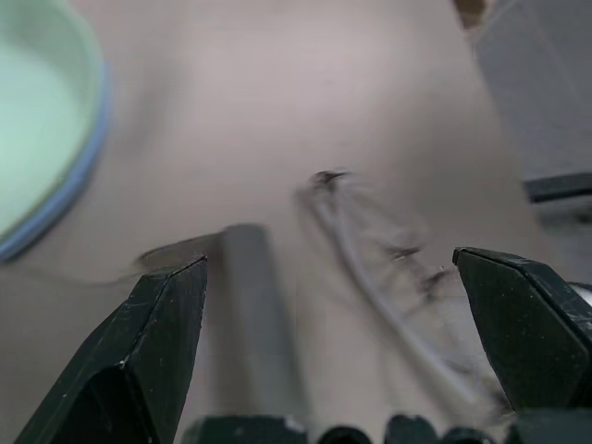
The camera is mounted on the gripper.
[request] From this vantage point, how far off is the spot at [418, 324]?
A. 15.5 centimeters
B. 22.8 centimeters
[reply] A.
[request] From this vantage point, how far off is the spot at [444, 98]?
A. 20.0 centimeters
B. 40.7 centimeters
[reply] A.
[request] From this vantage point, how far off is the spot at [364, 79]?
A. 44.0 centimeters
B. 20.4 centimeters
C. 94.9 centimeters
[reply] B.
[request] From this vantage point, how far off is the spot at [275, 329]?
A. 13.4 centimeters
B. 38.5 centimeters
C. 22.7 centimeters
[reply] A.
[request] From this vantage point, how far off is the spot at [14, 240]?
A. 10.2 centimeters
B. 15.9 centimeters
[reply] B.
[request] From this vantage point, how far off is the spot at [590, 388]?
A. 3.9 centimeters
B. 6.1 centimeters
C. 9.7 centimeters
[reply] B.
